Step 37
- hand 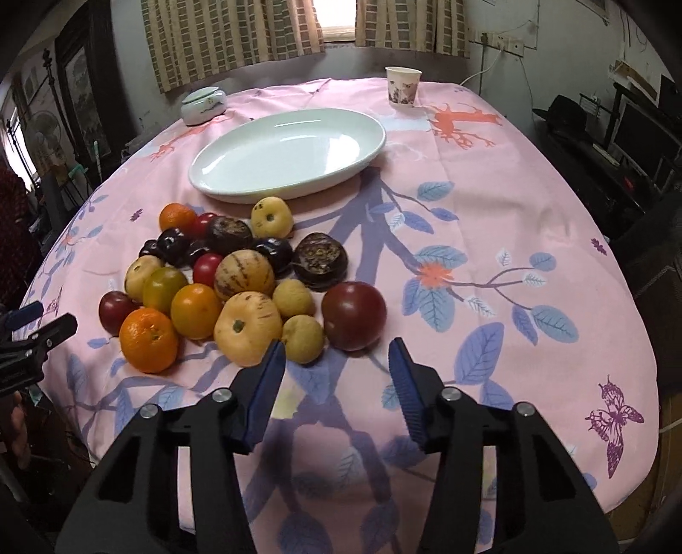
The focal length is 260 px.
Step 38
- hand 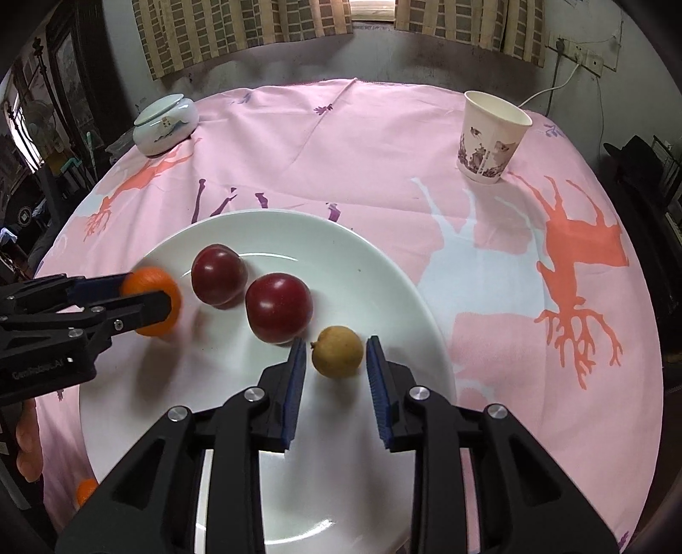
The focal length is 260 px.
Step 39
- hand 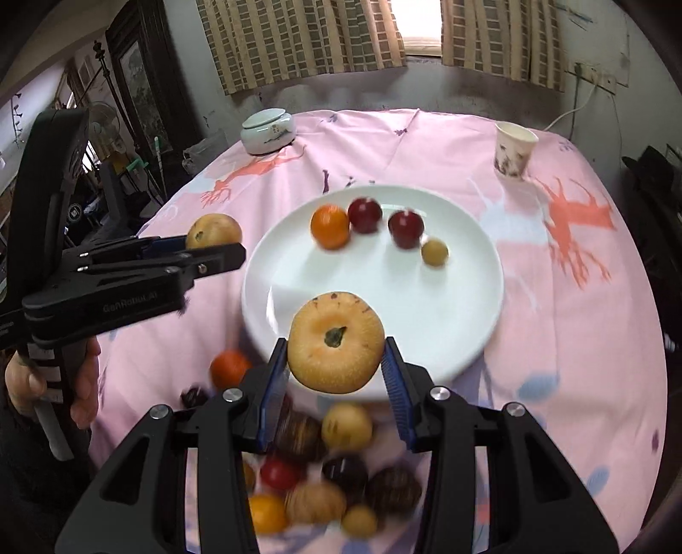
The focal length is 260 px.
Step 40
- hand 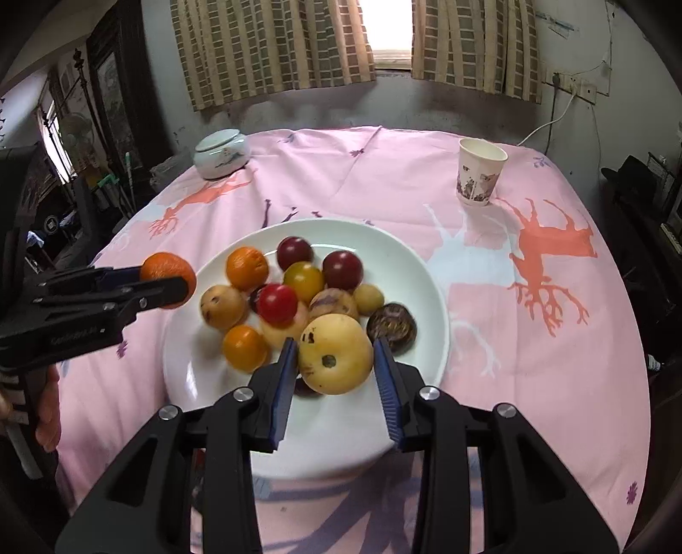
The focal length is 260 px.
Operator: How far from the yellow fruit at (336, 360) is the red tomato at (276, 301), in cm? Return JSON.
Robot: {"value_cm": 9.7}
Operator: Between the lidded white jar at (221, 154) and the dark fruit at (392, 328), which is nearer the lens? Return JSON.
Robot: {"value": "dark fruit"}
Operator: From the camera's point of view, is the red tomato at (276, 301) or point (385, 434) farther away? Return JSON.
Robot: {"value": "red tomato at (276, 301)"}
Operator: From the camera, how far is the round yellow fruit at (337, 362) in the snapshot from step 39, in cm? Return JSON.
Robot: {"value_cm": 10.3}
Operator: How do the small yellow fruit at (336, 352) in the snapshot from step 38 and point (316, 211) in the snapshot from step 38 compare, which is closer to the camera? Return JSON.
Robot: {"value": "small yellow fruit at (336, 352) in the snapshot from step 38"}
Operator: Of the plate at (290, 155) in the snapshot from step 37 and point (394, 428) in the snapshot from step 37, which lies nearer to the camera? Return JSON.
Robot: {"value": "point (394, 428) in the snapshot from step 37"}
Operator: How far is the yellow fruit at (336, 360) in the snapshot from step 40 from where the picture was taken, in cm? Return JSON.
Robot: {"value_cm": 10.4}
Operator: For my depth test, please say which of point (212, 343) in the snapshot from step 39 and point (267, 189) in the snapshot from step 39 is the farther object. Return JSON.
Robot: {"value": "point (267, 189) in the snapshot from step 39"}
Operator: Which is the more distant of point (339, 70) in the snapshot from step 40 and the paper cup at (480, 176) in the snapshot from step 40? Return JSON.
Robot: {"value": "point (339, 70) in the snapshot from step 40"}
